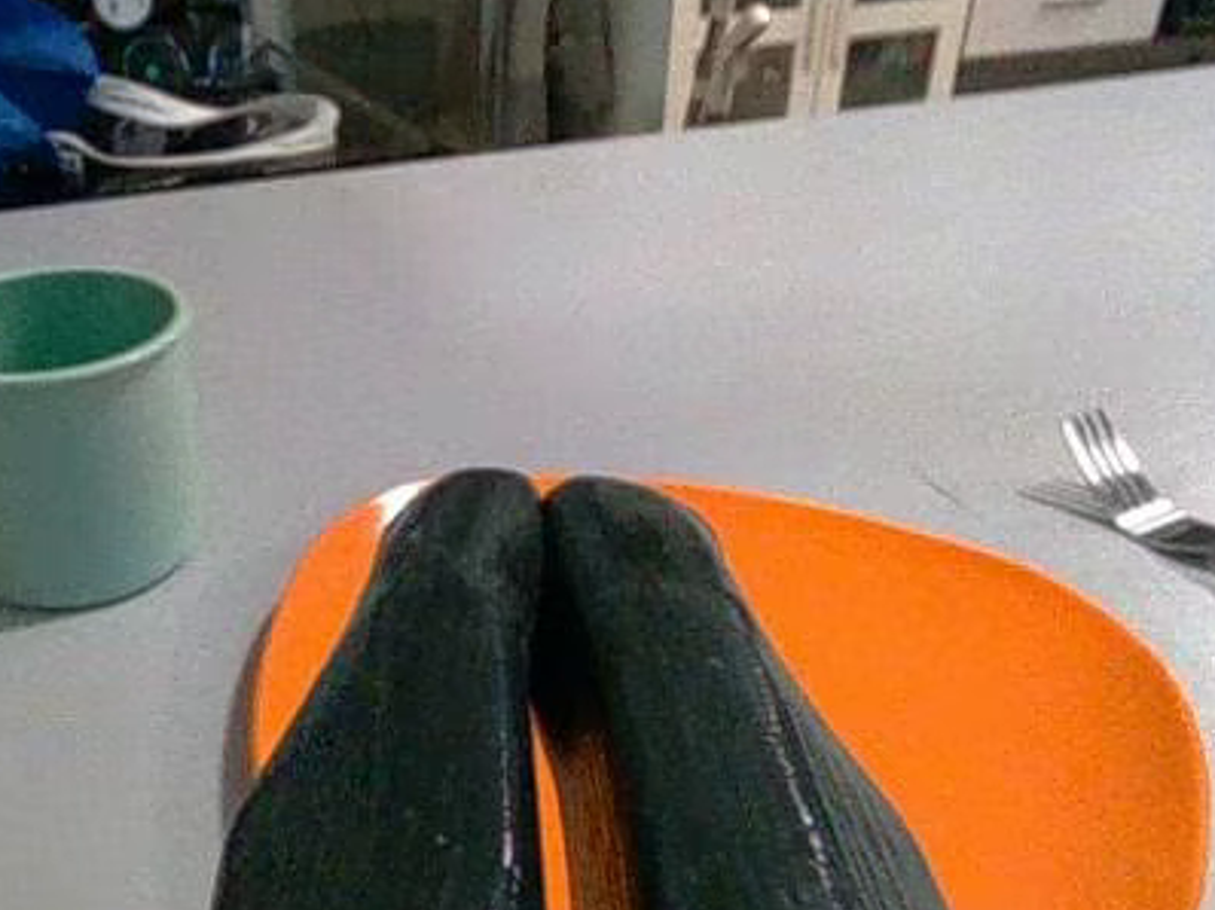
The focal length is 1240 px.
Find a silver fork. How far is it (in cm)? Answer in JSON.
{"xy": [1210, 551], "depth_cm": 39.8}
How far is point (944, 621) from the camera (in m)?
0.359
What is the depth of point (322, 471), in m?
0.443
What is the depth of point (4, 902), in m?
0.282
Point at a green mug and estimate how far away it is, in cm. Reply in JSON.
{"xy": [56, 429], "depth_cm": 34.9}
